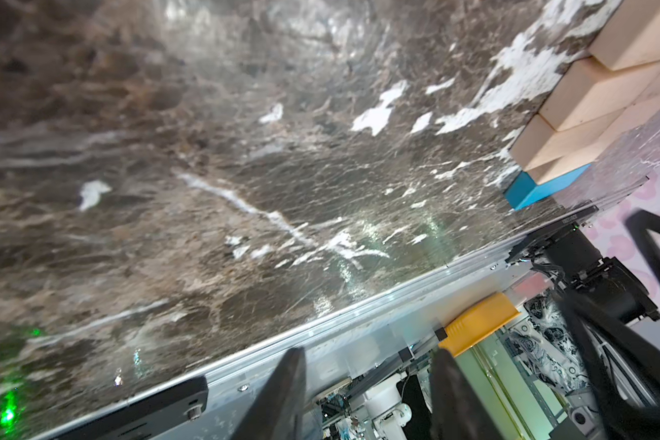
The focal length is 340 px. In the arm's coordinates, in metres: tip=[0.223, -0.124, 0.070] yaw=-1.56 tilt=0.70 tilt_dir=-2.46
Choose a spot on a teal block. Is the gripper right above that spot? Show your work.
Teal block: at (523, 193)
Where the gripper would land: (292, 194)
Error right in the picture ≈ 0.147 m
Error up in the picture ≈ -0.101 m
Picture right, in the arm's axes = (cos(yaw), sin(yaw)) = (cos(-1.56), sin(-1.56)) = (0.011, -1.000)
Picture up, in the arm's axes = (-sin(yaw), cos(yaw)) = (1.000, 0.011)
Move = error right * picture right + error up * picture up = 0.147 * (0.011, -1.000) + (-0.101) * (1.000, 0.011) = (-0.099, -0.148) m
Goal = tip + move = (0.223, -0.124) + (-0.099, -0.148) = (0.124, -0.272) m
Length of the move = sqrt((-0.099)^2 + (-0.148)^2) = 0.178 m
Lined up (within 0.02 m)? 0.178 >= 0.02, so no
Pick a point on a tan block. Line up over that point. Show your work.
Tan block: at (594, 90)
Where the gripper would land: (292, 194)
Error right in the picture ≈ 0.134 m
Error up in the picture ≈ 0.001 m
Picture right, in the arm's axes = (cos(yaw), sin(yaw)) = (cos(-1.56), sin(-1.56)) = (0.011, -1.000)
Picture up, in the arm's axes = (-sin(yaw), cos(yaw)) = (1.000, 0.011)
Move = error right * picture right + error up * picture up = 0.134 * (0.011, -1.000) + 0.001 * (1.000, 0.011) = (0.002, -0.134) m
Goal = tip + move = (0.223, -0.124) + (0.002, -0.134) = (0.225, -0.258) m
Length of the move = sqrt(0.002^2 + (-0.134)^2) = 0.134 m
Lined up before moving (within 0.02 m)? 0.134 >= 0.02, so no
